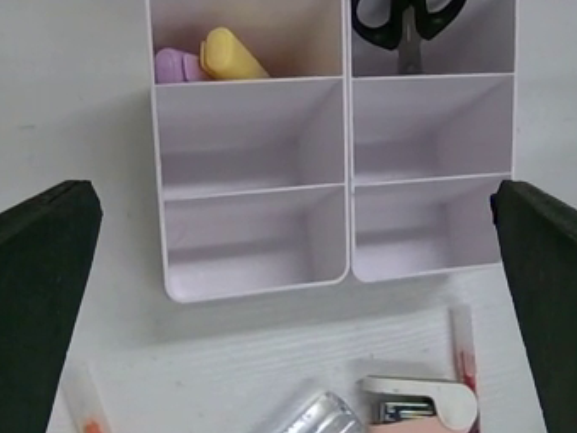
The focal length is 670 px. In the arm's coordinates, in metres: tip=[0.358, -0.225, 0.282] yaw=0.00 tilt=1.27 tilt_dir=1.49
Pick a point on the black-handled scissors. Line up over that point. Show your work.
Black-handled scissors: at (413, 22)
Spot straight below the gripper: (208, 308)
Gap right in the picture ≈ 0.094 m
Gap up in the picture ≈ 0.140 m
Picture right, in the arm's axes = (cos(yaw), sin(yaw)) = (cos(0.00), sin(0.00)) = (1.000, 0.000)
Picture up, in the arm's axes = (-sin(yaw), cos(yaw)) = (0.000, 1.000)
Move = gap right × picture right + gap up × picture up = 0.094 × (1.000, 0.000) + 0.140 × (0.000, 1.000) = (0.094, 0.140) m
Goal = tip + move = (0.358, -0.225) + (0.094, 0.140) = (0.452, -0.085) m
Length of the move = √(0.094² + 0.140²) = 0.169 m
Lined up before moving (within 0.02 m)? 0.169 ≥ 0.02, so no
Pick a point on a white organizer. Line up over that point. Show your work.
White organizer: at (348, 129)
Spot straight below the gripper: (208, 308)
Gap right in the picture ≈ 0.058 m
Gap up in the picture ≈ 0.077 m
Picture right, in the arm's axes = (cos(yaw), sin(yaw)) = (cos(0.00), sin(0.00)) = (1.000, 0.000)
Picture up, in the arm's axes = (-sin(yaw), cos(yaw)) = (0.000, 1.000)
Move = gap right × picture right + gap up × picture up = 0.058 × (1.000, 0.000) + 0.077 × (0.000, 1.000) = (0.058, 0.077) m
Goal = tip + move = (0.358, -0.225) + (0.058, 0.077) = (0.416, -0.148) m
Length of the move = √(0.058² + 0.077²) = 0.096 m
Lined up before moving (within 0.02 m)? 0.096 ≥ 0.02, so no
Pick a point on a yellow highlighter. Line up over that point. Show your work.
Yellow highlighter: at (224, 56)
Spot straight below the gripper: (208, 308)
Gap right in the picture ≈ -0.006 m, after correcting for the viewing angle (in raw pixels, the point is right of the landing spot)
Gap up in the picture ≈ 0.107 m
Picture right, in the arm's axes = (cos(yaw), sin(yaw)) = (cos(0.00), sin(0.00)) = (1.000, 0.000)
Picture up, in the arm's axes = (-sin(yaw), cos(yaw)) = (0.000, 1.000)
Move = gap right × picture right + gap up × picture up = -0.006 × (1.000, 0.000) + 0.107 × (0.000, 1.000) = (-0.006, 0.107) m
Goal = tip + move = (0.358, -0.225) + (-0.006, 0.107) = (0.352, -0.118) m
Length of the move = √((-0.006)² + 0.107²) = 0.107 m
Lined up before moving (within 0.02 m)? 0.107 ≥ 0.02, so no
